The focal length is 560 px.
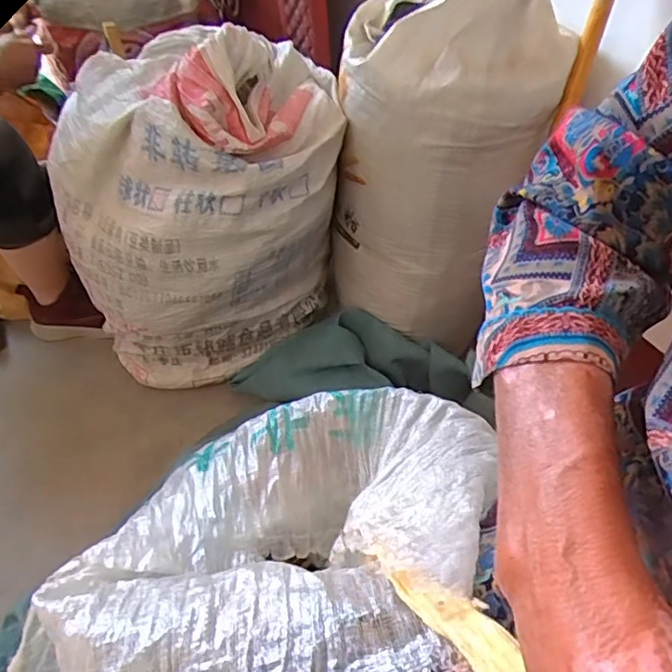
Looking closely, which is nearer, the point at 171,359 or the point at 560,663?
the point at 560,663

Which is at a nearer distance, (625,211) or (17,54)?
(625,211)

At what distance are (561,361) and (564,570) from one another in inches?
3.53

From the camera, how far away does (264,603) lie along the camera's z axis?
1.048ft

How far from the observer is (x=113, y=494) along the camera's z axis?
88.4 cm

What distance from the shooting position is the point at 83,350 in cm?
113.6

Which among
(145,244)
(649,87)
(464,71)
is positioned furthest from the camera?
(145,244)

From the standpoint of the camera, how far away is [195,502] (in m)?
0.510

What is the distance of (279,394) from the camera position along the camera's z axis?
0.921 m

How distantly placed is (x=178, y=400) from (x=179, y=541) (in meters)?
0.573

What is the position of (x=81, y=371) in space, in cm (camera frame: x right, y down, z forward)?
(-48.5, 6.8, 107.1)

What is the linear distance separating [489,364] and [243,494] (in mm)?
323

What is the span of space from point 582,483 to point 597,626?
50mm

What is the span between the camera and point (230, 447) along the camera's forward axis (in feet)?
1.874

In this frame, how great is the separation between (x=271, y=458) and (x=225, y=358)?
1.621ft

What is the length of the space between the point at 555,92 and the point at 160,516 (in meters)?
0.627

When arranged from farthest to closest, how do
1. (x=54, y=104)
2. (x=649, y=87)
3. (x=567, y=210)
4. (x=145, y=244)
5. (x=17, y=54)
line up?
(x=54, y=104) > (x=17, y=54) > (x=145, y=244) > (x=567, y=210) > (x=649, y=87)

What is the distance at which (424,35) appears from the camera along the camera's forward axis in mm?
623

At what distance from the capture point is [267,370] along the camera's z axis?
957 millimetres

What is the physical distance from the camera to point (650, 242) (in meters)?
0.274

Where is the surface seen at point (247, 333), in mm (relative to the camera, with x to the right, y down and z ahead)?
(-150, -4, 953)

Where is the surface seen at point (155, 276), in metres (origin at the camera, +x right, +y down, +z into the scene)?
(-0.237, -0.079, 0.739)

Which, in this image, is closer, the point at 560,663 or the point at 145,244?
the point at 560,663
